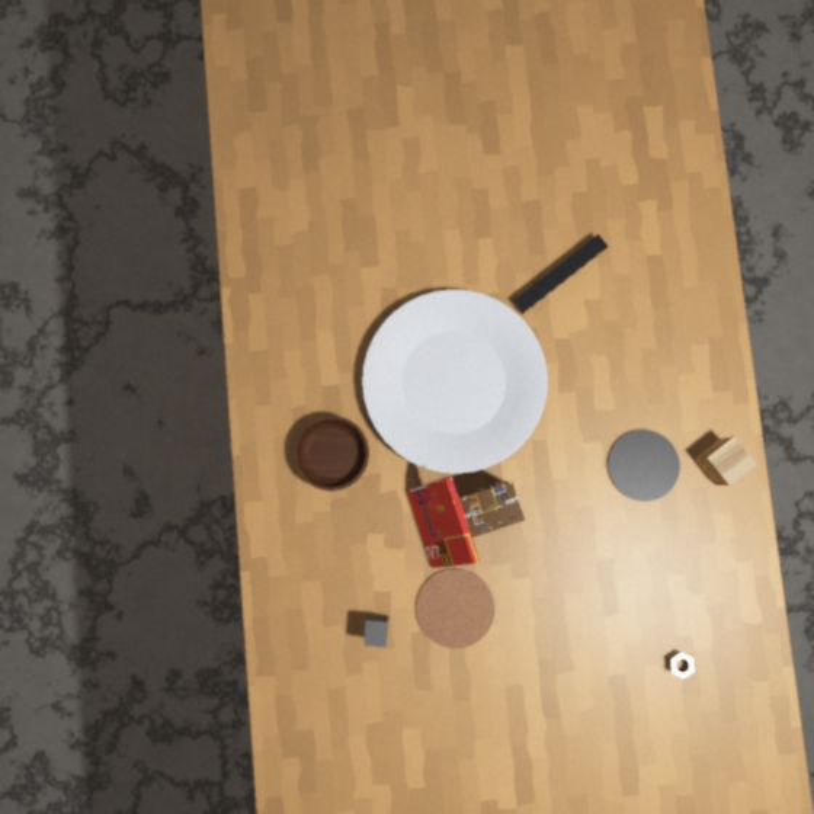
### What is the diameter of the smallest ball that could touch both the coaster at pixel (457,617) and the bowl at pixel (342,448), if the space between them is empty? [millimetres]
147

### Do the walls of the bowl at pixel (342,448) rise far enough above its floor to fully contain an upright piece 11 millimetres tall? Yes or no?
yes

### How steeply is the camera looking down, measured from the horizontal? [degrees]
85

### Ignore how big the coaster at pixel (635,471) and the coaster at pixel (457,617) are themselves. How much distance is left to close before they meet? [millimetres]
197

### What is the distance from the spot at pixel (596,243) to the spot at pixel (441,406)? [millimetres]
280

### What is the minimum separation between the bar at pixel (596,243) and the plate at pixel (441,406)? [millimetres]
12

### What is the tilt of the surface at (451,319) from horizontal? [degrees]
21

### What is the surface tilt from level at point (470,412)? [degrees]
0

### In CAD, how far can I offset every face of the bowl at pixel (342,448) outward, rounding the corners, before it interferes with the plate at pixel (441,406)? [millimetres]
16

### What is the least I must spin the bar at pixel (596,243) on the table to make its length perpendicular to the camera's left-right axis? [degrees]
51

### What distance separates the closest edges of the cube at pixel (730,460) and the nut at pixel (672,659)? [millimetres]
204

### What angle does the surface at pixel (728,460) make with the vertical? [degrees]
90

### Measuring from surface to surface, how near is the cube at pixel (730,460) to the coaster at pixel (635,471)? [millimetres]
20

